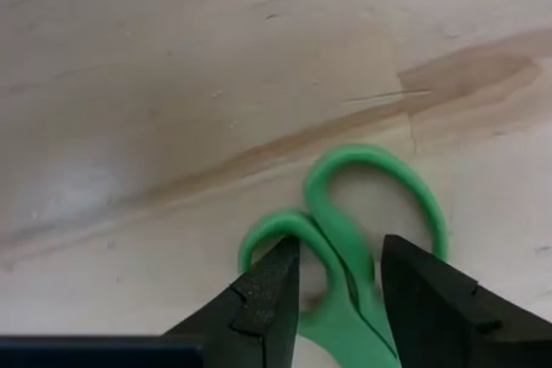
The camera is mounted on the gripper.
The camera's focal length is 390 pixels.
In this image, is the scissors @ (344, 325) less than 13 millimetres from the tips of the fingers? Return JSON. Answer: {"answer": false}
